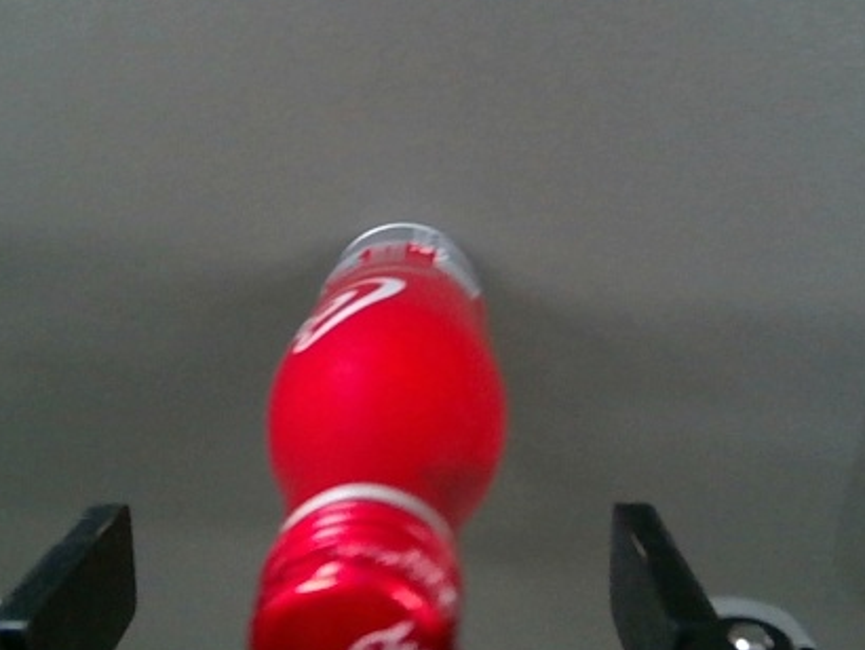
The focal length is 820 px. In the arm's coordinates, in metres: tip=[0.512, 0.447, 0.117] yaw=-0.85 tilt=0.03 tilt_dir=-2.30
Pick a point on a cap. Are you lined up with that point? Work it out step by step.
Cap: at (355, 640)
Going straight down, the gripper lands at: (363, 518)
Offset right in the picture ≈ 0.001 m
Offset up in the picture ≈ 0.004 m
Picture right, in the arm's axes = (cos(yaw), sin(yaw)) = (cos(-0.85), sin(-0.85)) = (0.660, -0.751)
Picture up, in the arm's axes = (-sin(yaw), cos(yaw)) = (0.751, 0.660)
Move = offset right * picture right + offset up * picture up = 0.001 * (0.660, -0.751) + 0.004 * (0.751, 0.660) = (0.004, 0.002) m
Target = tip + move = (0.512, 0.447) + (0.004, 0.002) = (0.516, 0.449) m
Distance to move = sqrt(0.004^2 + 0.002^2) = 0.004 m
Lined up (within 0.02 m)? 0.004 < 0.02, so yes
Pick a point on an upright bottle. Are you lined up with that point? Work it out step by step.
Upright bottle: at (385, 406)
Going straight down, the gripper lands at: (363, 518)
Offset right in the picture ≈ 0.004 m
Offset up in the picture ≈ 0.022 m
Picture right, in the arm's axes = (cos(yaw), sin(yaw)) = (cos(-0.85), sin(-0.85)) = (0.660, -0.751)
Picture up, in the arm's axes = (-sin(yaw), cos(yaw)) = (0.751, 0.660)
Move = offset right * picture right + offset up * picture up = 0.004 * (0.660, -0.751) + 0.022 * (0.751, 0.660) = (0.019, 0.012) m
Target = tip + move = (0.512, 0.447) + (0.019, 0.012) = (0.531, 0.459) m
Distance to move = sqrt(0.019^2 + 0.012^2) = 0.022 m
Lined up (within 0.02 m)? 0.022 >= 0.02, so no
